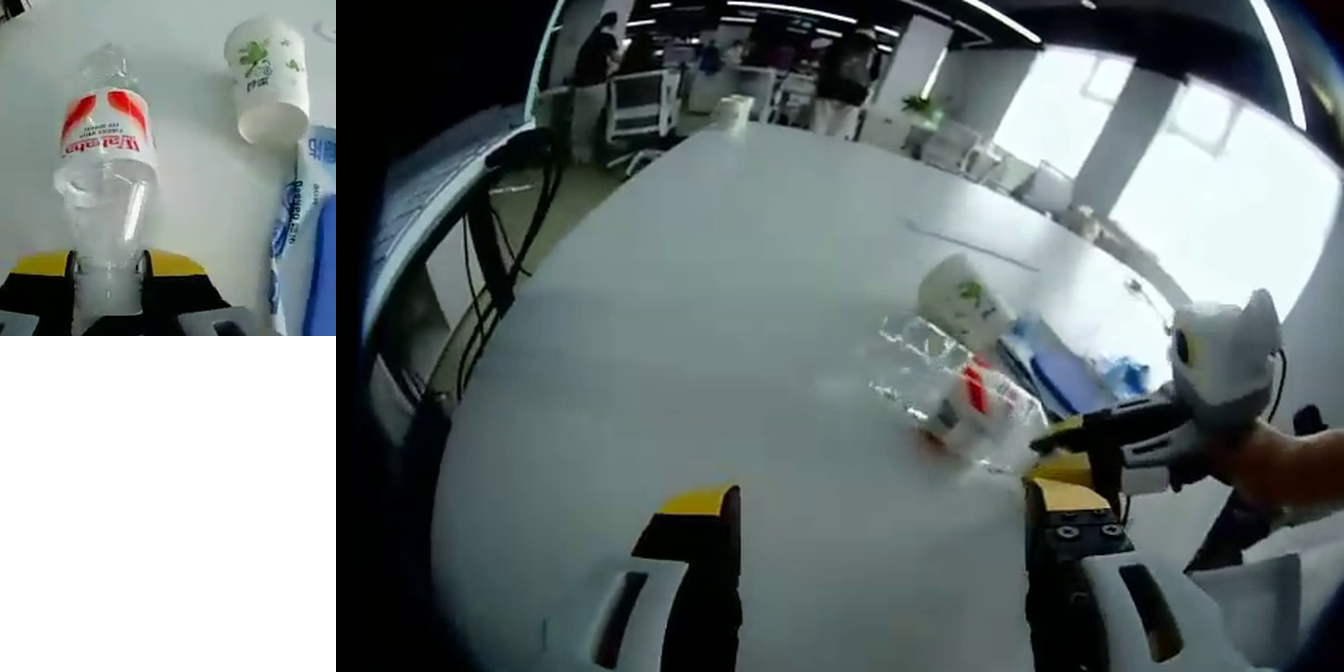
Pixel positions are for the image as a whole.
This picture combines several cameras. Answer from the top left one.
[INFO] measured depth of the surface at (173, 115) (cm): 20
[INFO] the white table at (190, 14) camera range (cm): 30
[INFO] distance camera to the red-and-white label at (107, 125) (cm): 12
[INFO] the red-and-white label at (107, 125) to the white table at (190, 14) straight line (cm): 27
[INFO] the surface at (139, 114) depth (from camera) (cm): 13
